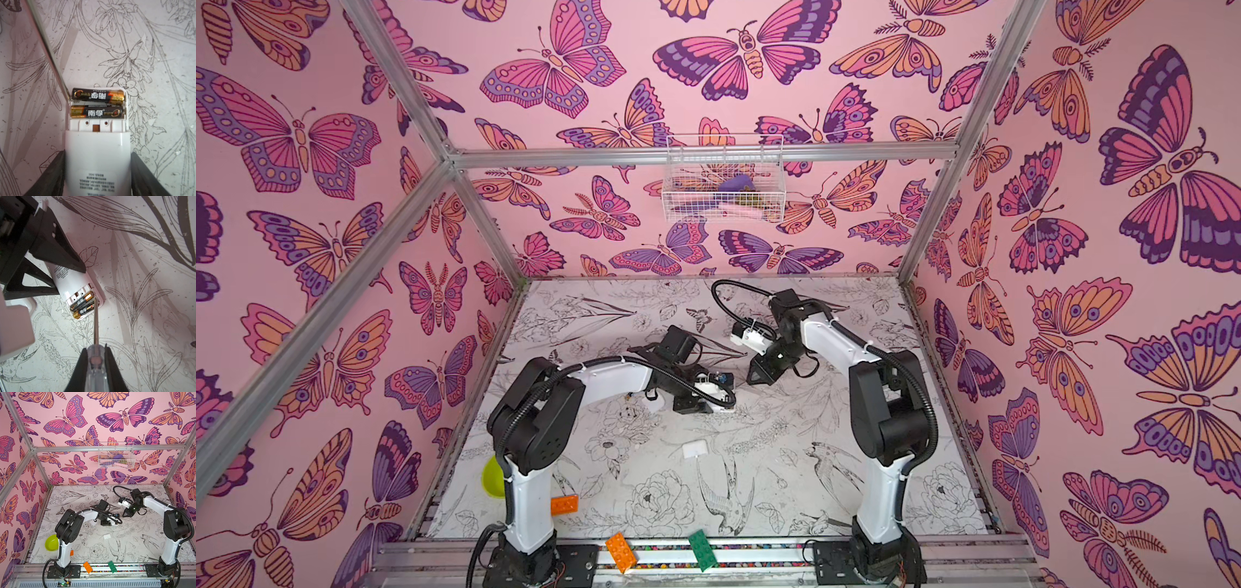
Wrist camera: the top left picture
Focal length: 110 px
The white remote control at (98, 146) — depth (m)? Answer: 0.085
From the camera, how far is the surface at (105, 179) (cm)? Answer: 8.2
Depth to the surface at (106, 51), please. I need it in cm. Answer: 10.9
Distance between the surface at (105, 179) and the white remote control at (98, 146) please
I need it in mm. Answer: 23
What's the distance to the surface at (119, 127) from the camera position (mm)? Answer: 86
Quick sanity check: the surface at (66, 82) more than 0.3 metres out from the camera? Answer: Nope
